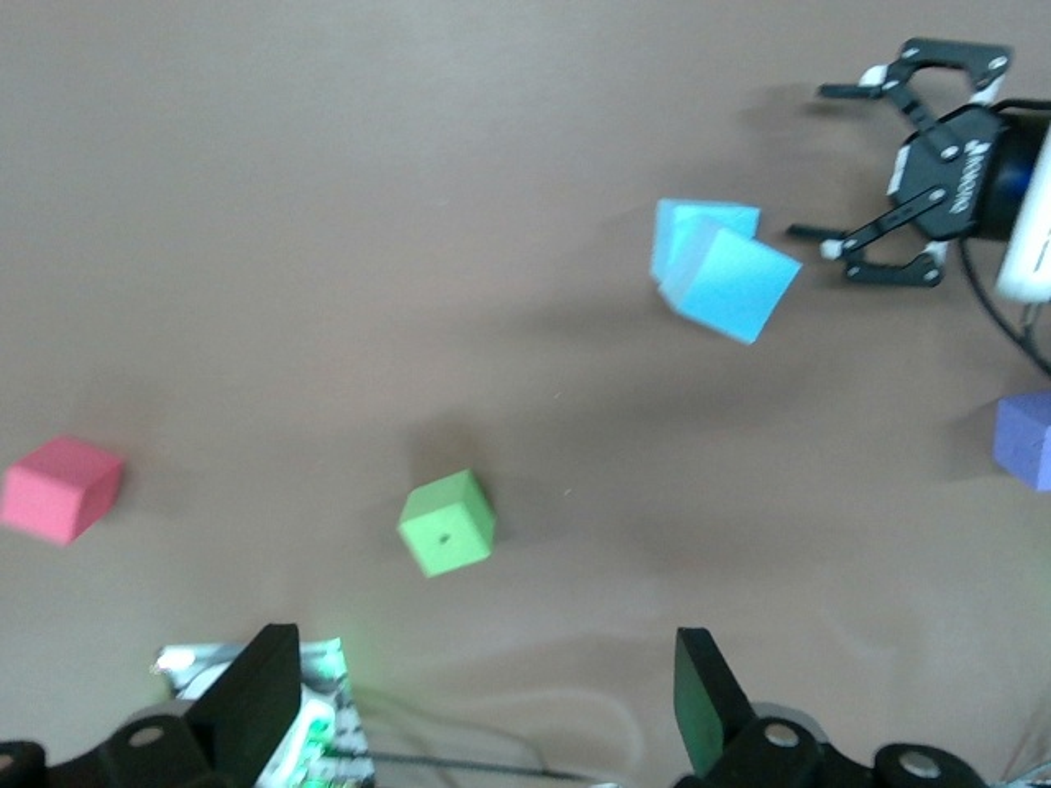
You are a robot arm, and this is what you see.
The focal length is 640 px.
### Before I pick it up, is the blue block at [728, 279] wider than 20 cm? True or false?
False

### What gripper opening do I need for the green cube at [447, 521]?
8.4 cm

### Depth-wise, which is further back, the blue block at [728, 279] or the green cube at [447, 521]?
The green cube

